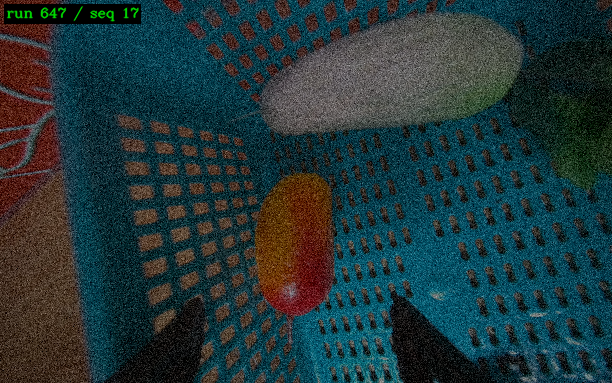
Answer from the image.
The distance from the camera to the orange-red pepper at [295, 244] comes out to 12 centimetres.
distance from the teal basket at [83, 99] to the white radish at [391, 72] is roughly 13 centimetres
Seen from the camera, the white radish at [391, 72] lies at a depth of 10 centimetres.
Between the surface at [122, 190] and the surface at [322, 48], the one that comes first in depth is the surface at [122, 190].
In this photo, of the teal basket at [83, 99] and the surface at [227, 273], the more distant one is the surface at [227, 273].
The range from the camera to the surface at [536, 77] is 10 centimetres.
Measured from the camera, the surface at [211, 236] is 12 centimetres away.
